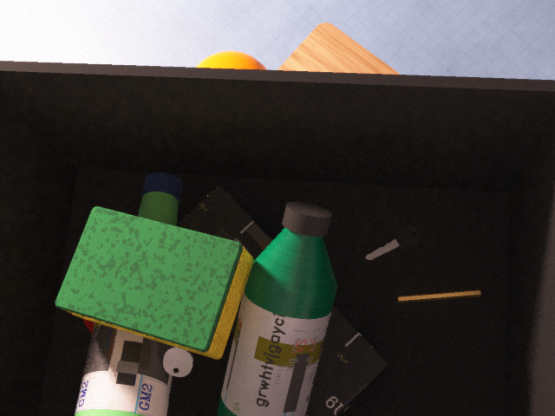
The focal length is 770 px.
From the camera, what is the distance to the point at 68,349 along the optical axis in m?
0.67

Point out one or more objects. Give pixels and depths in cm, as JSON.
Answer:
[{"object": "sponge", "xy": [156, 281], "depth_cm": 48.1}, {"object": "bottle", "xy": [282, 320], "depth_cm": 48.7}]

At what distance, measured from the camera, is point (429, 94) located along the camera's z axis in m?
0.47

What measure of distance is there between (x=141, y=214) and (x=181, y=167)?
104 mm

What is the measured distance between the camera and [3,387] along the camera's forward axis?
59.6 cm

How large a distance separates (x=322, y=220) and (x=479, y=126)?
0.13 meters

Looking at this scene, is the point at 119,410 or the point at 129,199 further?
the point at 129,199

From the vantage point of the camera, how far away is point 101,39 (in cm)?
74.7

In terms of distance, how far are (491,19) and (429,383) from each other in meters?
0.33

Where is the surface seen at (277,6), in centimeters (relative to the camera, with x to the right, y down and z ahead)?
(0.0, -19.1, 73.1)

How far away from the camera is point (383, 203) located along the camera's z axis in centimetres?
66.7

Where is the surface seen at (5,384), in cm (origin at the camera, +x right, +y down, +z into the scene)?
(-21.1, 13.7, 60.0)

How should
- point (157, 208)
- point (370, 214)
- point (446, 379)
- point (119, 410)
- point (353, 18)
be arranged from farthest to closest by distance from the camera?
point (353, 18)
point (370, 214)
point (446, 379)
point (157, 208)
point (119, 410)

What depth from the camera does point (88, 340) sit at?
0.67 meters

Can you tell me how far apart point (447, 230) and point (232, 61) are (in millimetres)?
231

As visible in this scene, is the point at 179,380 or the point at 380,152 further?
the point at 179,380

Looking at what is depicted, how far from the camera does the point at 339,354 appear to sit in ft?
1.85

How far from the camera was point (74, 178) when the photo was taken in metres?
0.70
